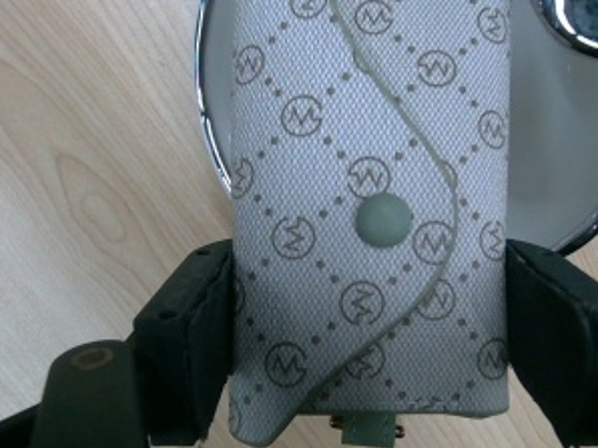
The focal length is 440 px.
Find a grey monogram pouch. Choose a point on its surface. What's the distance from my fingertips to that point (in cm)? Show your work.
Where the fingertips would meet: pixel (366, 266), depth ~ 11.2 cm
Grey monogram pouch: pixel (370, 201), depth ~ 8.4 cm
Ahead = object depth - fingertip depth = 8.4 - 11.2 = -2.8 cm
Right of the fingertips ~ -0.2 cm
Down from the fingertips ~ -1.4 cm
Total distance = sqrt(ahead**2 + right**2 + down**2) = sqrt((-2.8)**2 + (-0.2)**2 + (-1.4)**2) = 3.1 cm
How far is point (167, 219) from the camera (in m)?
0.198
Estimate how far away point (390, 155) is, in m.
0.084
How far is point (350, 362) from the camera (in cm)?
8.5
